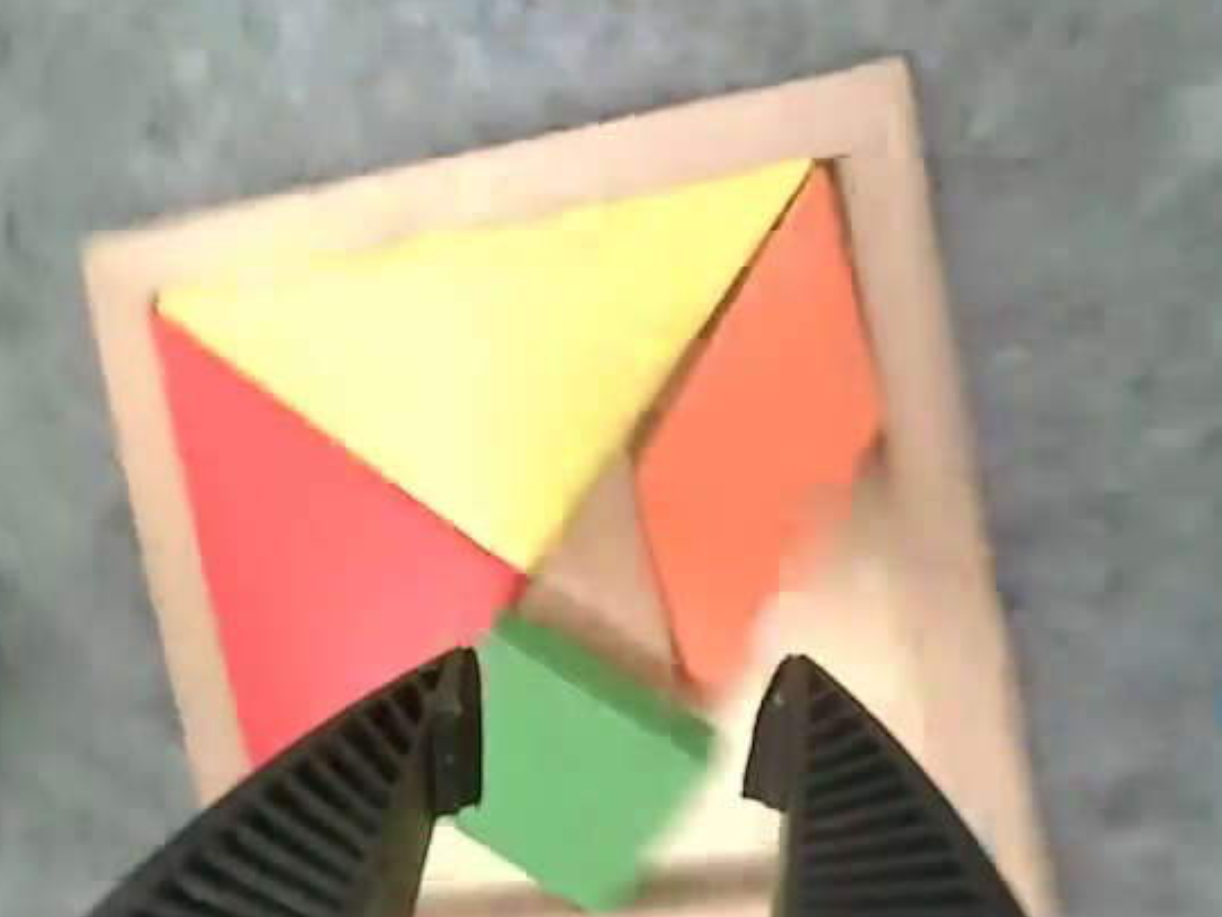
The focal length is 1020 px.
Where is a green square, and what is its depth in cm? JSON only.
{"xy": [583, 757], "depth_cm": 14.6}
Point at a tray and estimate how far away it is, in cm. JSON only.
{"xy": [484, 181], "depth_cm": 14.4}
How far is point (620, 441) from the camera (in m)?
0.145
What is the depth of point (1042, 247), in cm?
14.2
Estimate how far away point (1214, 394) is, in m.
0.141
